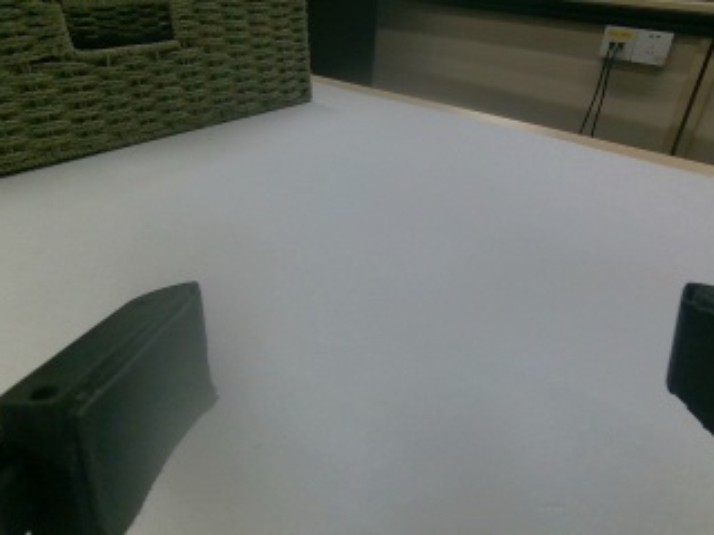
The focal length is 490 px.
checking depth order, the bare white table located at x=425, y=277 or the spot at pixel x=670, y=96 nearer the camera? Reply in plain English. The bare white table located at x=425, y=277 sits closer.
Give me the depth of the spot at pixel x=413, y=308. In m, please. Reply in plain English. Approximately 0.232 m.
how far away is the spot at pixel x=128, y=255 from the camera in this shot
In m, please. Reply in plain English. Around 0.270 m.
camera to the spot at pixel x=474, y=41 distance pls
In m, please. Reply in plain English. Roughly 1.523 m from the viewpoint.
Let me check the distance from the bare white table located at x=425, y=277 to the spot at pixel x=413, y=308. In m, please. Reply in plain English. Around 0.027 m.
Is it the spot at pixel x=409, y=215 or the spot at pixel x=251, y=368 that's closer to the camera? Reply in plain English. Should be the spot at pixel x=251, y=368.
